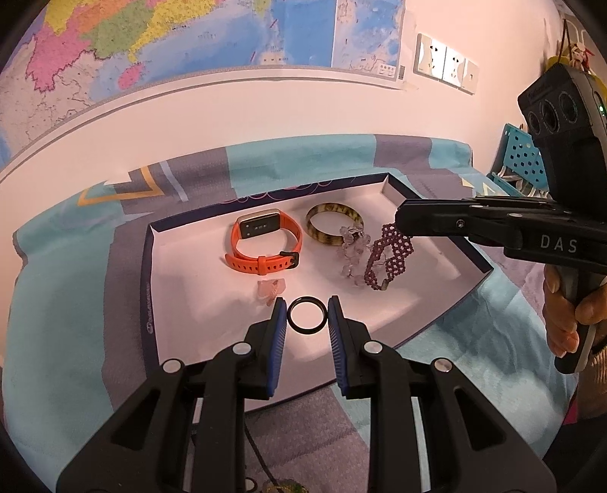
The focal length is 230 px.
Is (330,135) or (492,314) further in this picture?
(330,135)

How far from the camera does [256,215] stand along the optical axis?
215 millimetres

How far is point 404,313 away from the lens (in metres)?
0.178

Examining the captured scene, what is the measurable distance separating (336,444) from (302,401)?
3.8cm

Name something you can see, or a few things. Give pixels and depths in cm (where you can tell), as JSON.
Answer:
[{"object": "orange watch", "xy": [266, 247], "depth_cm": 22.0}, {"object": "thin black ring", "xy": [305, 329]}, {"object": "clear crystal bracelet", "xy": [353, 250]}, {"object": "white-lined tray", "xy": [197, 288], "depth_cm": 18.1}, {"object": "dark red beaded bracelet", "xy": [387, 258]}, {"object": "tortoiseshell bangle", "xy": [334, 226]}]

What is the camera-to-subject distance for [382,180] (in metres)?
0.294

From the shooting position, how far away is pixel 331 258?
8.53 inches

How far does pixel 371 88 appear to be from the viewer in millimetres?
315

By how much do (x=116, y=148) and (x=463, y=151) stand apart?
73.5 centimetres

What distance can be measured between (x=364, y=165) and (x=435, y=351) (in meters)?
0.324

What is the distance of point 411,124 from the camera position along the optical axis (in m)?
0.397

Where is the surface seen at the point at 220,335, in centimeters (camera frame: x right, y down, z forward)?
(-6.2, 6.7, 15.5)

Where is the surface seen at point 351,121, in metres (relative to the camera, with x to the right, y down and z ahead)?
(0.077, -0.207, 0.347)

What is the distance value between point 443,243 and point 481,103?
1.798 ft

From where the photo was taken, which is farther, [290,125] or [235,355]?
[290,125]

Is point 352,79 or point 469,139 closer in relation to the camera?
point 352,79

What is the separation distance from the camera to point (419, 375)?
6.6 cm

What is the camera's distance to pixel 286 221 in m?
0.226
